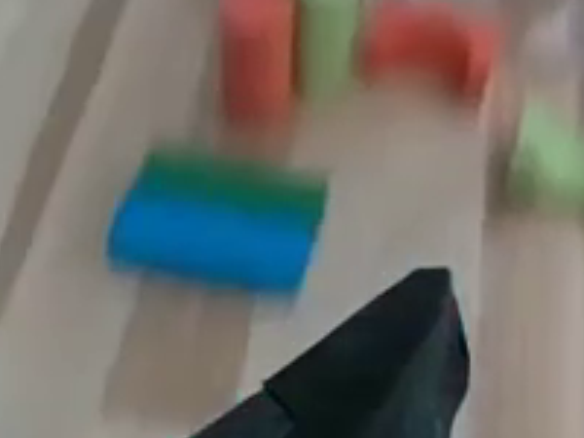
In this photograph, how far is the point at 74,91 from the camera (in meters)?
0.446

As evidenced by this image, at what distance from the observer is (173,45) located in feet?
1.519

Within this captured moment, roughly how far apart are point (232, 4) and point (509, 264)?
0.519ft

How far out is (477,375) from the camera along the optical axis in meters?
0.370

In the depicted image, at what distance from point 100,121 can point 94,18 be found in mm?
62

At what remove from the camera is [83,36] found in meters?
0.464

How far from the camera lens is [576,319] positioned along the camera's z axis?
384 mm

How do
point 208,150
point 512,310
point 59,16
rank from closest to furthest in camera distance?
point 512,310 < point 208,150 < point 59,16

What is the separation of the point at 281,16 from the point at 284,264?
102mm

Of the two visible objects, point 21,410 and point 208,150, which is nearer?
point 21,410

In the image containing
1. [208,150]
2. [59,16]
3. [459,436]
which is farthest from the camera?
[59,16]

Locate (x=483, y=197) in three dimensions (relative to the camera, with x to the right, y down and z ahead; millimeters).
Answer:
(86, -10, 417)

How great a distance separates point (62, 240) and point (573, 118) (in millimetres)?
235

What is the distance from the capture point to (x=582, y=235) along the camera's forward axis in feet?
1.335

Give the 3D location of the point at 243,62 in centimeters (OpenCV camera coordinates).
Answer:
(-1.9, -6.6, 40.8)

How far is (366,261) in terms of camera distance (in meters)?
0.398

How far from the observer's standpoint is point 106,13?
0.472 m

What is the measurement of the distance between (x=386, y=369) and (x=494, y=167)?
360mm

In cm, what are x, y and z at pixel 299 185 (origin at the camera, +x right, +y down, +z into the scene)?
(0.5, -1.4, 40.3)

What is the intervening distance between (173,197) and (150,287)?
0.120 feet

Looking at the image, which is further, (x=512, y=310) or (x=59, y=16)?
(x=59, y=16)

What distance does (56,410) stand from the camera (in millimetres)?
364

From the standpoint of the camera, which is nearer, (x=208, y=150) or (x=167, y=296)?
(x=167, y=296)
